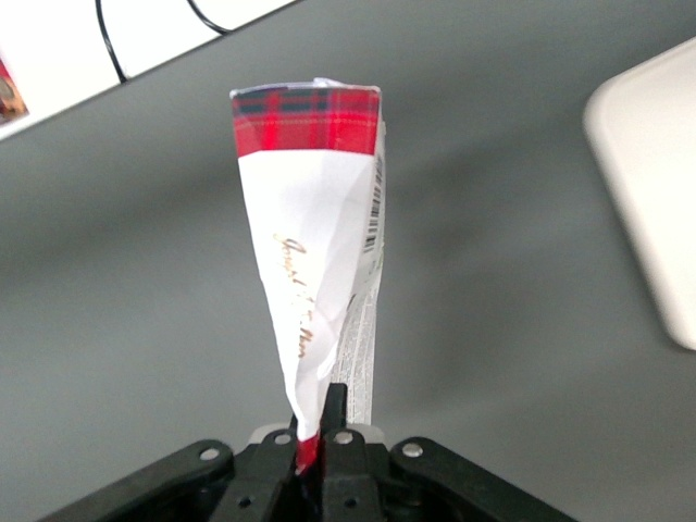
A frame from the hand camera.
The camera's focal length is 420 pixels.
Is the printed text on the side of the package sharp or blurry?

Blurry

Calculate the distance from pixel column 600, row 109 to pixel column 487, row 308. Answer in m.

0.198 meters

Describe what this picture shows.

A black gripper holds a white package with a red tartan band above a plain grey surface, with a pale rounded object off to the right.

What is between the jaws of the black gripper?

A white package with a red plaid end is between the gripper's jaws.

Give me the range from the camera to the red cookie box near column 314, row 250. Answer in m.

0.107 meters

